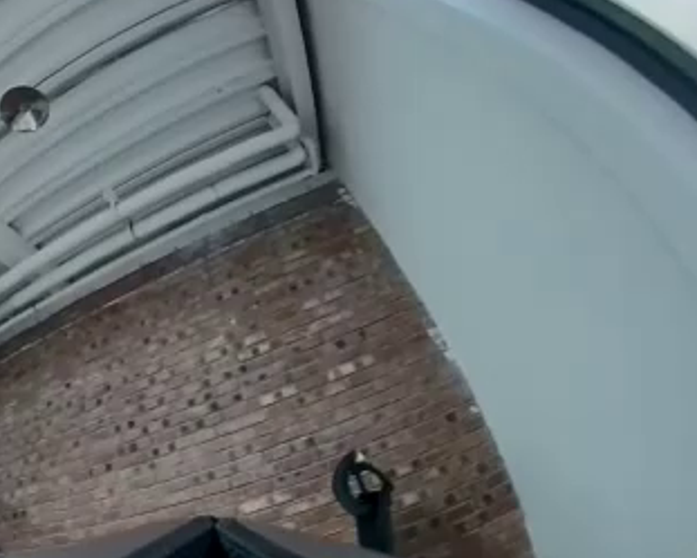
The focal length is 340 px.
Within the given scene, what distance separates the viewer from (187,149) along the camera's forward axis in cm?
174.1

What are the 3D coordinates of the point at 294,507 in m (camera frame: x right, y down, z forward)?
(-0.149, 0.860, 1.106)

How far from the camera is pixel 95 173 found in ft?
4.921

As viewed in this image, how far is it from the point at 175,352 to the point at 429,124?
1.379 m

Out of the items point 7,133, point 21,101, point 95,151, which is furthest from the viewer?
point 95,151

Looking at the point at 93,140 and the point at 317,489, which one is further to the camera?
the point at 93,140

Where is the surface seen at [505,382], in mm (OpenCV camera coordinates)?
(548, 324, 1162)

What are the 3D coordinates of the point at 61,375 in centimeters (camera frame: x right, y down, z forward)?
(-152.5, 48.4, 132.6)

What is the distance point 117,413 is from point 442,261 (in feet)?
5.151

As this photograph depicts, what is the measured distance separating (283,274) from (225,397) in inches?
26.28

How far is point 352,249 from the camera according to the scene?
174.5cm

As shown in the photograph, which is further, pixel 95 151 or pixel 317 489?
pixel 95 151

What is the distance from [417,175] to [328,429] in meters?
0.999

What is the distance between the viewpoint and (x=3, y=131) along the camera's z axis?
102.9cm

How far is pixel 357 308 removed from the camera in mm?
1574

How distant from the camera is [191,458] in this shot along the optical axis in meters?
1.167

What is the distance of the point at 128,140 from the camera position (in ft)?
4.904

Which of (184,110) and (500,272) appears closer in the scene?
(500,272)

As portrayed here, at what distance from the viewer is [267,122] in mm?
1895

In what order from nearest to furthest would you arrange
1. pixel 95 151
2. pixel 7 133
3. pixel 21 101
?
pixel 21 101 < pixel 7 133 < pixel 95 151

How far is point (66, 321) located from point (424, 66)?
6.918ft

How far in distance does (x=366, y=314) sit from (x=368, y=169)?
659 mm

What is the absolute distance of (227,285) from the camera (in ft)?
5.374
